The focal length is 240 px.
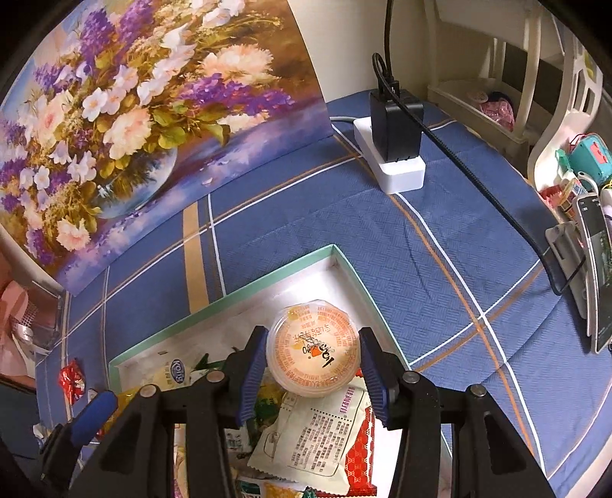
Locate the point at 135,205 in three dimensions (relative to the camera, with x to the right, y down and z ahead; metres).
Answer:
(-0.248, -0.091, 0.260)

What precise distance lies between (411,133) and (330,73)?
9.89 inches

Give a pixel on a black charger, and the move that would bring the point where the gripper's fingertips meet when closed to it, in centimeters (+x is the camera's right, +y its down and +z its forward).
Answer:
[394, 142], offset (7.6, -15.2, 5.3)

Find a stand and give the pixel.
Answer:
(574, 274)

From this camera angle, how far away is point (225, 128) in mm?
238

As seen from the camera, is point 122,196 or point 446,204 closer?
point 446,204

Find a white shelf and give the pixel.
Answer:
(497, 69)

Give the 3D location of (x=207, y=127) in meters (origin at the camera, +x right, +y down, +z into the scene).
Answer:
(-0.124, -0.172, 0.228)

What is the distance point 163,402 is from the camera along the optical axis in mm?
63

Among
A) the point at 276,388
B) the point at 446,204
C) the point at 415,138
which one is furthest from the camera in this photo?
the point at 446,204

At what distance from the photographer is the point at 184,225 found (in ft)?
0.922

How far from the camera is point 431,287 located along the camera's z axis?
0.580 feet

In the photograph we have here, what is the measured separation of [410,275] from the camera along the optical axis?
0.608ft

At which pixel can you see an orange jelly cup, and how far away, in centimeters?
[313, 354], 10.8 centimeters

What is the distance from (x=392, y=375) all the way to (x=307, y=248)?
0.515 ft

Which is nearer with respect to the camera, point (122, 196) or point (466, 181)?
point (466, 181)

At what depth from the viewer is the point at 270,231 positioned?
0.239 m

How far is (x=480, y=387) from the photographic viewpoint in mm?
63

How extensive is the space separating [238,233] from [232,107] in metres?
0.156

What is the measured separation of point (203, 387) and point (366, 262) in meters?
0.164

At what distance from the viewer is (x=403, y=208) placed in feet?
0.701
